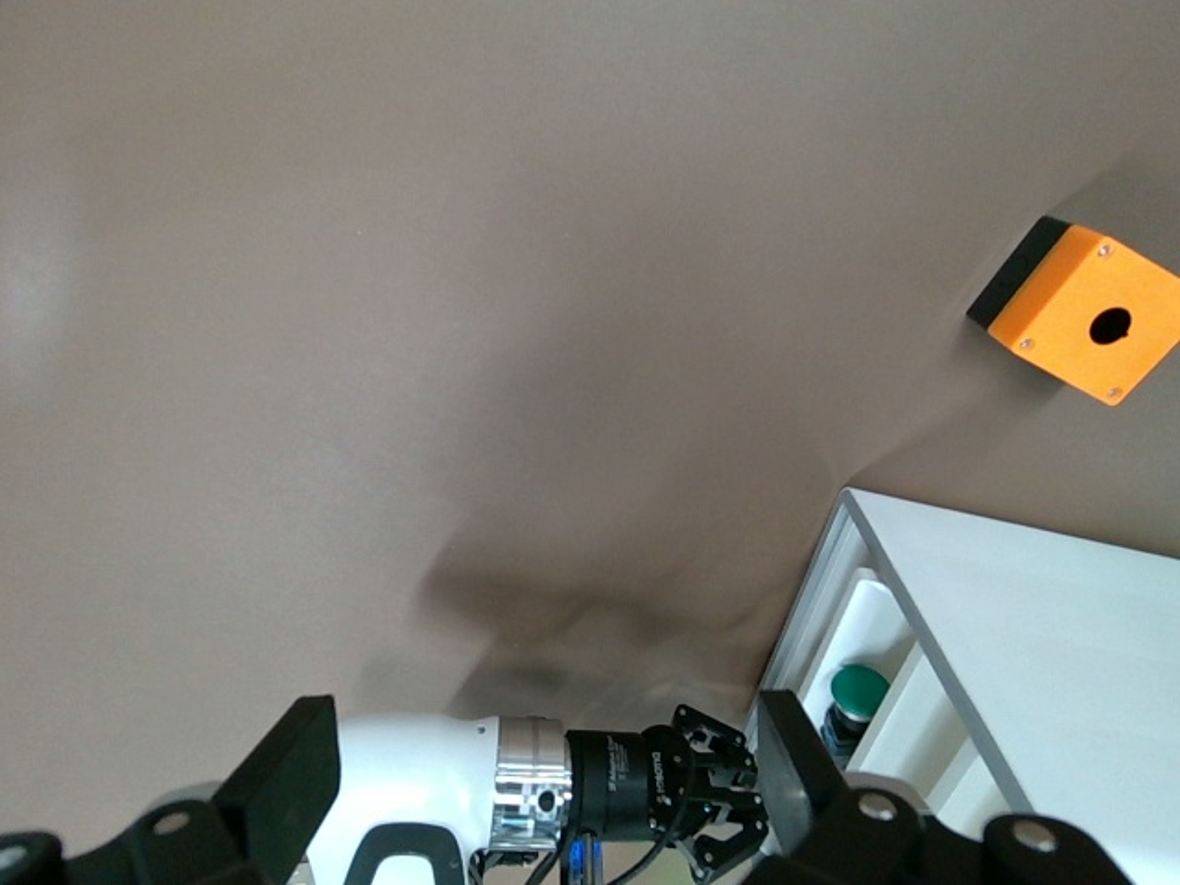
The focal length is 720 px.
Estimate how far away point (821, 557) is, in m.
0.54
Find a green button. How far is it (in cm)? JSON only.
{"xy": [858, 686], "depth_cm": 47.6}
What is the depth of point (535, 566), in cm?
56.3
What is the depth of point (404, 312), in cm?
46.7
